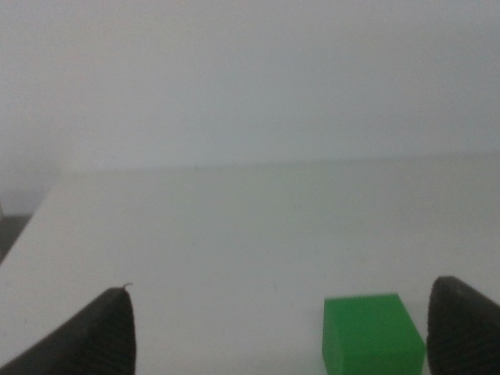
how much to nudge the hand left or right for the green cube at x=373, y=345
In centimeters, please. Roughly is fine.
right 6
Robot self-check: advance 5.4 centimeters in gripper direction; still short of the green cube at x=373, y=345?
Yes
